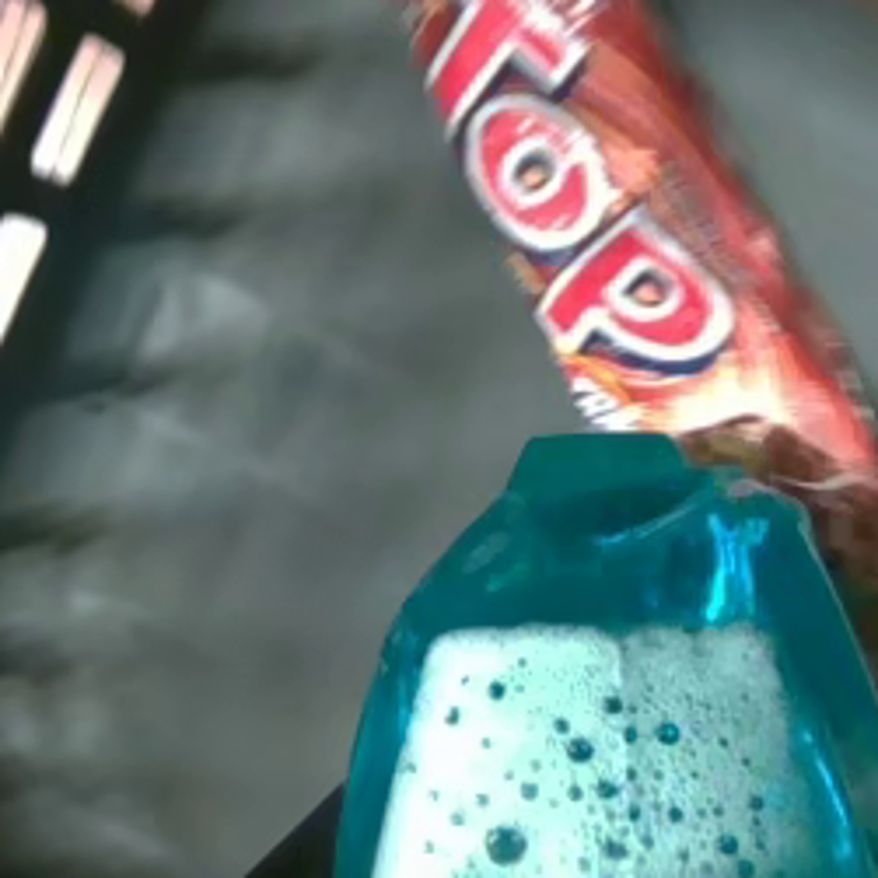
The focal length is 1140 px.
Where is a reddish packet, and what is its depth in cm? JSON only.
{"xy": [697, 344], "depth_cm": 21.1}
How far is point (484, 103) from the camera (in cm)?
21.1
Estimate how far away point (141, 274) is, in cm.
23.0
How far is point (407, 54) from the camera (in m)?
0.228
